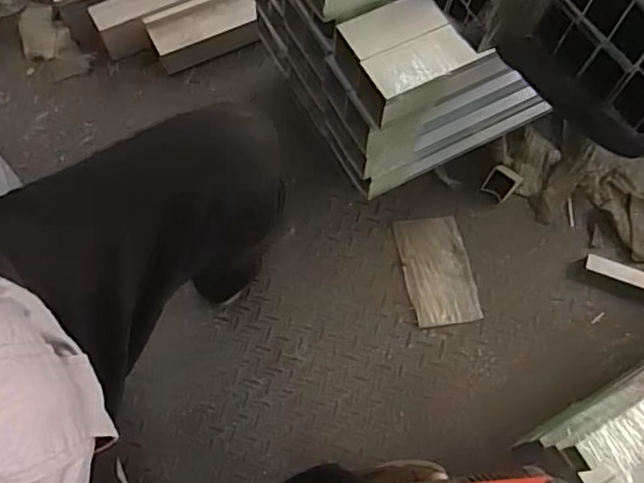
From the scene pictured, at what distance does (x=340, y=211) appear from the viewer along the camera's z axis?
107.3 centimetres

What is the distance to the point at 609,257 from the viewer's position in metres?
1.054

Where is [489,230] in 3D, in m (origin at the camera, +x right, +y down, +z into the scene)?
(0.301, -0.020, 1.073)

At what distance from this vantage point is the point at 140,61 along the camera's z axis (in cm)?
117.8

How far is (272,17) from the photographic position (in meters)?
1.028

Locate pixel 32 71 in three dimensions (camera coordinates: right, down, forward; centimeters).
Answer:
(-57.5, -33.9, 119.6)

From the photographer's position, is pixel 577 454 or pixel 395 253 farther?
pixel 395 253

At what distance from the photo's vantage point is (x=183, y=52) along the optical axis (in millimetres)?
1159

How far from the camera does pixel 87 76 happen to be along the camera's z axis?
1186 millimetres

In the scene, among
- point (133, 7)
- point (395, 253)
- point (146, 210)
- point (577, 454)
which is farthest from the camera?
point (133, 7)

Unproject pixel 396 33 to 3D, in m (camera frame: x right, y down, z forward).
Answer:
(0.099, -0.280, 0.807)

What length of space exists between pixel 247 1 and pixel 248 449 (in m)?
0.826

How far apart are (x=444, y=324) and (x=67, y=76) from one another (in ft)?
2.856

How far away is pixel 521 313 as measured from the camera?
1.018 m

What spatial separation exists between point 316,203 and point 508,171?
0.356 metres

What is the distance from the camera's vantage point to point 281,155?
108.8cm

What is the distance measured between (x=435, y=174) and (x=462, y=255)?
15.8 cm

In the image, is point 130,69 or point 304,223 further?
point 130,69

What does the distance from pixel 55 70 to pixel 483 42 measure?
99.4cm

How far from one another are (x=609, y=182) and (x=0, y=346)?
3.552 feet

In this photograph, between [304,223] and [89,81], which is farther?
[89,81]

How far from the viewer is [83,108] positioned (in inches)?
45.53

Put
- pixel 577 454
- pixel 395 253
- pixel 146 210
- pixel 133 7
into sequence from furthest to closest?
1. pixel 133 7
2. pixel 395 253
3. pixel 577 454
4. pixel 146 210
